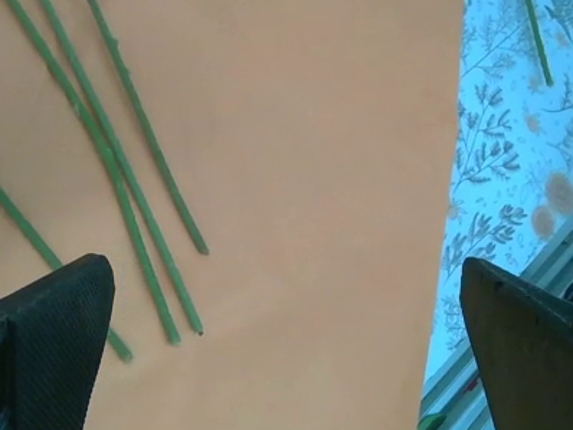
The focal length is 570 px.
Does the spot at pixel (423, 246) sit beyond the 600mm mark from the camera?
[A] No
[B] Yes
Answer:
A
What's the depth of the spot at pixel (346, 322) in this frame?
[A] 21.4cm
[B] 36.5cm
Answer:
B
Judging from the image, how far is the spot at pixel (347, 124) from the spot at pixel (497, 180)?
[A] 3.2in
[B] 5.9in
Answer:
B
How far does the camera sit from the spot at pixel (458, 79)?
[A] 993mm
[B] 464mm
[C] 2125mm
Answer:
B
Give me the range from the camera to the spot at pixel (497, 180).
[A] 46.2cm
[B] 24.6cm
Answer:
A
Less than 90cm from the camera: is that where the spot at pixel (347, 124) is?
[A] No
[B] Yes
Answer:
B
